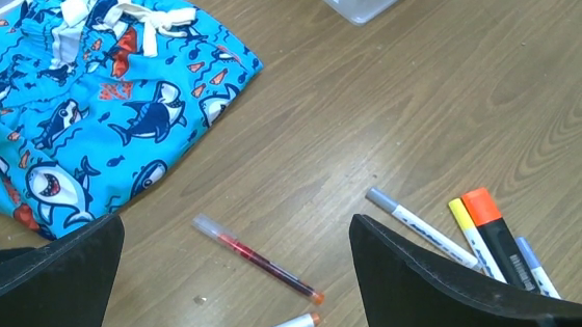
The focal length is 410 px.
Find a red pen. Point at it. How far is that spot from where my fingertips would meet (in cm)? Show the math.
Where the fingertips would meet: at (234, 224), depth ~ 14.9 cm
Red pen: at (202, 222), depth ~ 39.5 cm
Ahead = object depth - fingertip depth = 39.5 - 14.9 = 24.6 cm
Right of the fingertips ~ -4.2 cm
Down from the fingertips ~ 2.9 cm
Total distance = sqrt(ahead**2 + right**2 + down**2) = sqrt(24.6**2 + (-4.2)**2 + 2.9**2) = 25.1 cm
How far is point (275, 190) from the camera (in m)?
0.412
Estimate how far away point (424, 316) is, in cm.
8.7
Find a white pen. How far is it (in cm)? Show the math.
Location: (391, 207)
Edges: (369, 191), (479, 269)
Span in the image = sqrt((479 - 369)**2 + (269 - 191)**2) = 135 px
Physical span ~ 12.2 cm
Distance from the camera = focal length * physical span / span in the image = 410 * 12.2 / 135 = 37.1 cm
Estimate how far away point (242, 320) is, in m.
0.369
